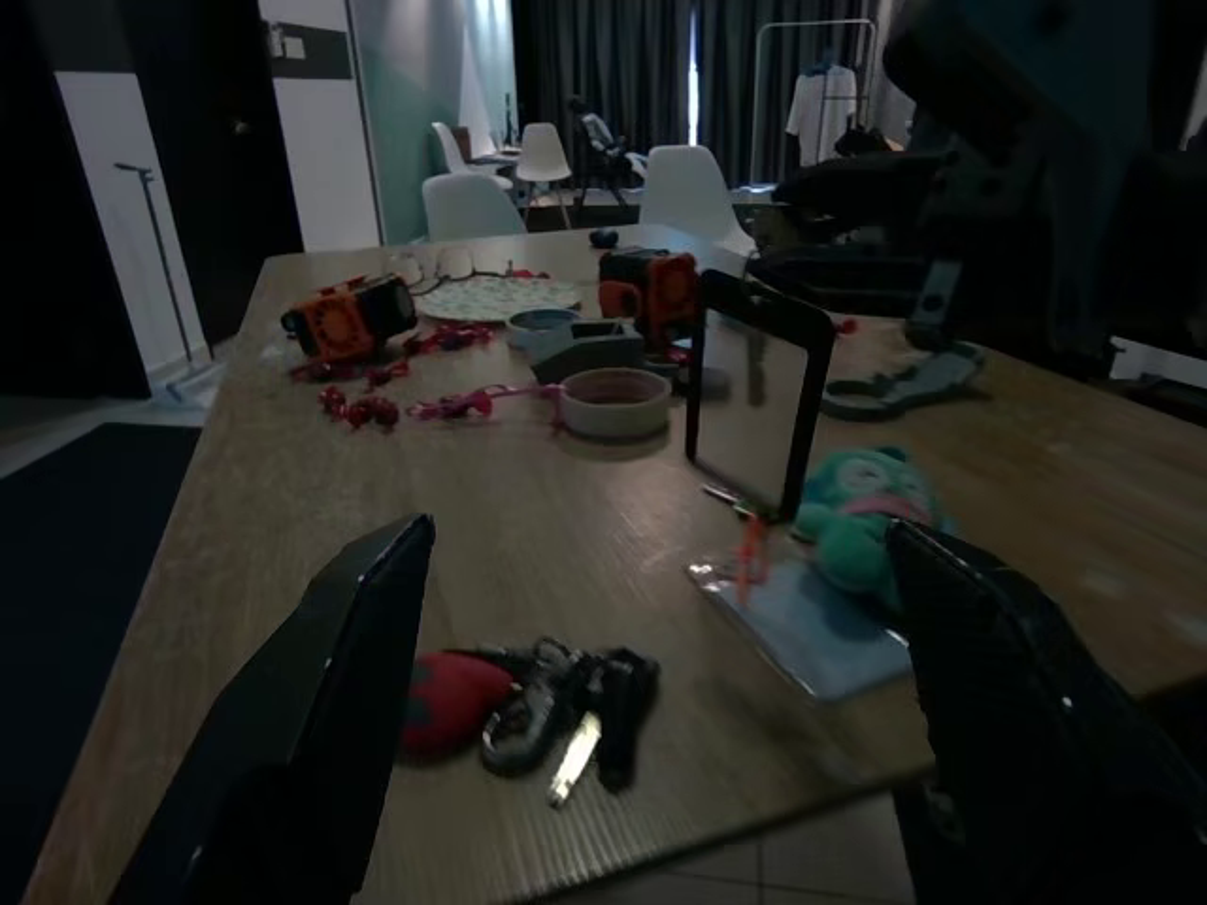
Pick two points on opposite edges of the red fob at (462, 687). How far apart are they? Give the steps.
True span: about 3.9 cm
Endpoints: (451, 752), (469, 652)
Apparent span = sqrt((469 - 451)^2 + (752 - 652)^2) = 102 px
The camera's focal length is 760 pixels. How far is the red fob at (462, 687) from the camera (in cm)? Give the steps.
Distance = focal length * true span / apparent span = 760 * 3.9 / 102 = 29.1 cm
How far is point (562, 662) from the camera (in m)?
0.311
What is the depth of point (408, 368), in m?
0.653
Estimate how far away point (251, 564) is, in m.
0.392
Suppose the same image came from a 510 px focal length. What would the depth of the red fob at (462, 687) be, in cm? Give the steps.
Distance = focal length * true span / apparent span = 510 * 3.9 / 102 = 19.5 cm
